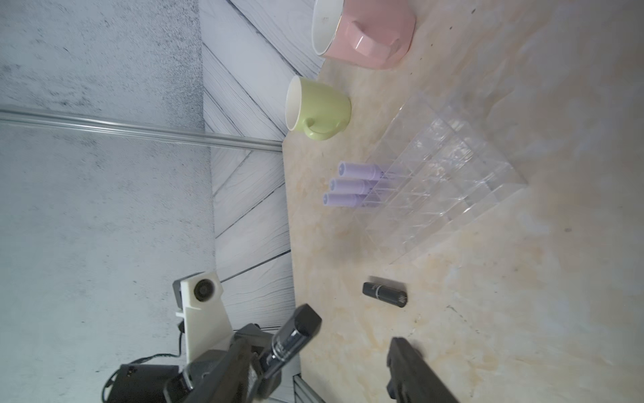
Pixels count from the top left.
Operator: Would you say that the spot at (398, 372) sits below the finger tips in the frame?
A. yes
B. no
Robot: A
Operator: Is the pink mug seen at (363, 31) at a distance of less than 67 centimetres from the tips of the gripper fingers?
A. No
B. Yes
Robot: B
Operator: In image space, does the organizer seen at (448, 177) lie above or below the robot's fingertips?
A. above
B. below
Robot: A
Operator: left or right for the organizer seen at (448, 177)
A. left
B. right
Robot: B
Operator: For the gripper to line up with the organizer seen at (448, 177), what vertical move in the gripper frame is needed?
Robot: up 1.4 centimetres
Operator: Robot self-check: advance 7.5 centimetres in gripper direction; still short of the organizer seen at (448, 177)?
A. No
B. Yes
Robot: B
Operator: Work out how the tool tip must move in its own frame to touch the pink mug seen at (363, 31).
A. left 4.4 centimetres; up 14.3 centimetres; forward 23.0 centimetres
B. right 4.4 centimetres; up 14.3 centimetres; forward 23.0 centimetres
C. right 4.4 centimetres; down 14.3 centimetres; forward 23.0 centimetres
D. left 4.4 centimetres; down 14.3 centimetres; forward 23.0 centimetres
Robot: B
